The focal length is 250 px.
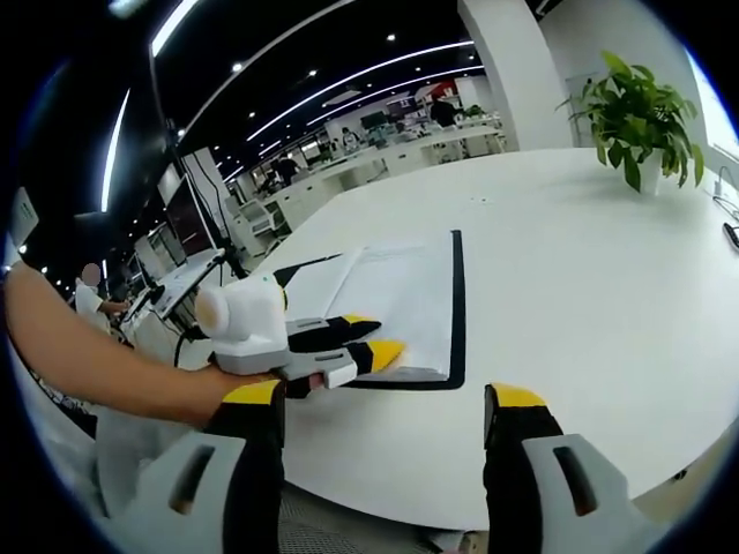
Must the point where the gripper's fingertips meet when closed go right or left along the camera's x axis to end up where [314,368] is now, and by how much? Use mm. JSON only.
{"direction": "left", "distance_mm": 60}

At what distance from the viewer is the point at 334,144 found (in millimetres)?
5361

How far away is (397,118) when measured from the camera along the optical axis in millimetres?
4240

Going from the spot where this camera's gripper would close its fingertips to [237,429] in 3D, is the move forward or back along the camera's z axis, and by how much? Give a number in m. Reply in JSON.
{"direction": "back", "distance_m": 0.040}

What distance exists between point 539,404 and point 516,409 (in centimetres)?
1.6

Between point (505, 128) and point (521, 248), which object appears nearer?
point (521, 248)

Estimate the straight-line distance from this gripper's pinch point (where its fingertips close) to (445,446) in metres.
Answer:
0.099

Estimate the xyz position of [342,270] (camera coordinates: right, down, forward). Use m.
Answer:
(-0.071, -0.023, 0.465)

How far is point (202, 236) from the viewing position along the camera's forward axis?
0.544 metres

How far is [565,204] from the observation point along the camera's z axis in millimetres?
381

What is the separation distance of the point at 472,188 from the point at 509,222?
0.829ft

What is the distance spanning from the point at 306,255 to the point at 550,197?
0.627 m

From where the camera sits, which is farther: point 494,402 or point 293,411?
point 293,411

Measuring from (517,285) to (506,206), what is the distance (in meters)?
0.269

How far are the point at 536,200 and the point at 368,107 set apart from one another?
6501 mm

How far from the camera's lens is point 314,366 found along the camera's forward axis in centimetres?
20.0

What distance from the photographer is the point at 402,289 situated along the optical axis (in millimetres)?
347

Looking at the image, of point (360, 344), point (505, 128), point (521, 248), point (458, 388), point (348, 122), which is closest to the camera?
point (458, 388)

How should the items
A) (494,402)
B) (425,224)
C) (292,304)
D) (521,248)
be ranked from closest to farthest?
(494,402) → (521,248) → (292,304) → (425,224)

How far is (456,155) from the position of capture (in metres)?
4.096

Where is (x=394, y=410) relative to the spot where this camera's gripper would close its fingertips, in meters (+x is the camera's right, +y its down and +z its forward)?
(0.010, 0.061, 0.086)

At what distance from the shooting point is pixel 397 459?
0.168 m

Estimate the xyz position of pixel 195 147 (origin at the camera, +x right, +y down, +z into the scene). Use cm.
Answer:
(-359.7, -265.4, 320.1)

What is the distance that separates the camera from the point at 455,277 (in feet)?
1.093

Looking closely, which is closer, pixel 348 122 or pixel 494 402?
pixel 494 402

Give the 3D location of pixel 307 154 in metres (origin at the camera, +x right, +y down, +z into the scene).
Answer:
(-1.784, -3.204, 5.303)

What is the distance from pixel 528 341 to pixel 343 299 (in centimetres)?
27.0
